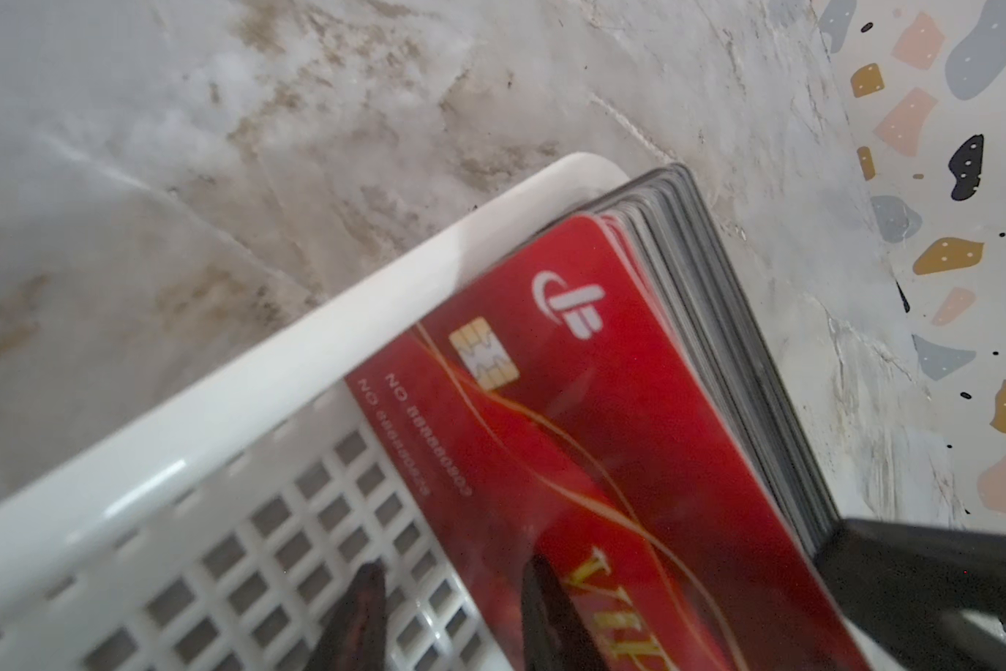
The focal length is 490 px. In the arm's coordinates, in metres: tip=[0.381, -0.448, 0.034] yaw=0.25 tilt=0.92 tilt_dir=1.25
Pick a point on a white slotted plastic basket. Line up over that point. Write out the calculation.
White slotted plastic basket: at (196, 633)
Spot straight below the gripper: (429, 577)
Error right in the image ≈ -0.044 m
Error up in the image ≈ -0.002 m
Image right, in the arm's axes = (cos(yaw), sin(yaw)) = (cos(0.25), sin(0.25)) = (0.969, 0.247)
Image up, in the arm's axes = (-sin(yaw), cos(yaw)) = (-0.247, 0.969)
Move = error right × image right + error up × image up = -0.044 × (0.969, 0.247) + (-0.002) × (-0.247, 0.969) = (-0.042, -0.013) m
Target = tip + move = (0.381, -0.448) + (-0.042, -0.013) = (0.339, -0.461) m
Distance to move = √((-0.042)² + (-0.013)²) = 0.044 m
Already lined up (within 0.02 m)? 0.044 ≥ 0.02, so no
